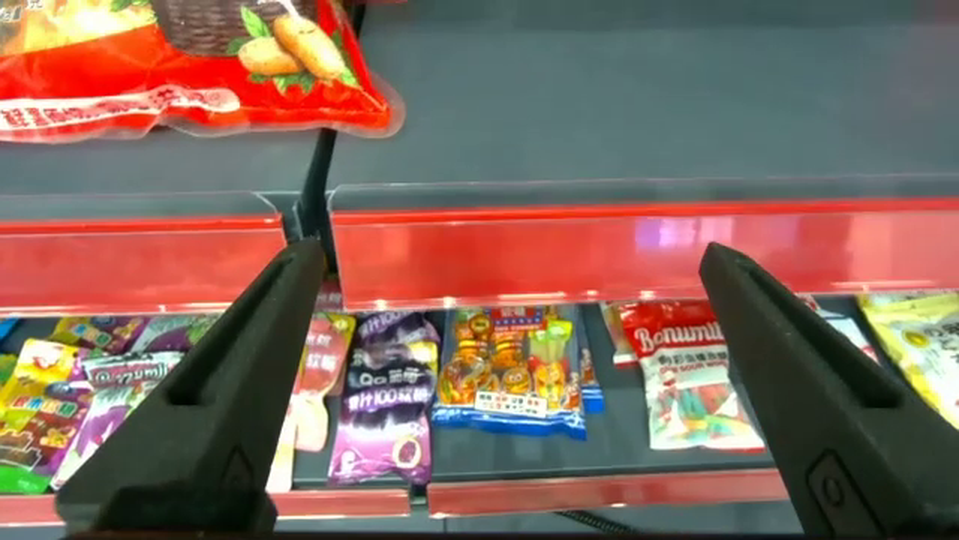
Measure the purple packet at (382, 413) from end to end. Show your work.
Actual span ~ 13.4 cm
Opposite edges: (379, 475), (386, 345)
Span in pixels = sqrt((386 - 379)**2 + (475 - 345)**2) = 130 px
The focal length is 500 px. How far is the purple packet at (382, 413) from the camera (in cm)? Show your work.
Depth = focal length * actual span / span in pixels = 500 * 13.4 / 130 = 51.5 cm
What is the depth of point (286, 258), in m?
0.112
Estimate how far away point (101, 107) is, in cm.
18.3
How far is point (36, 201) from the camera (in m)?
0.159
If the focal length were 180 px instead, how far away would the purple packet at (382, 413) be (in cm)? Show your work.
Depth = focal length * actual span / span in pixels = 180 * 13.4 / 130 = 18.6 cm
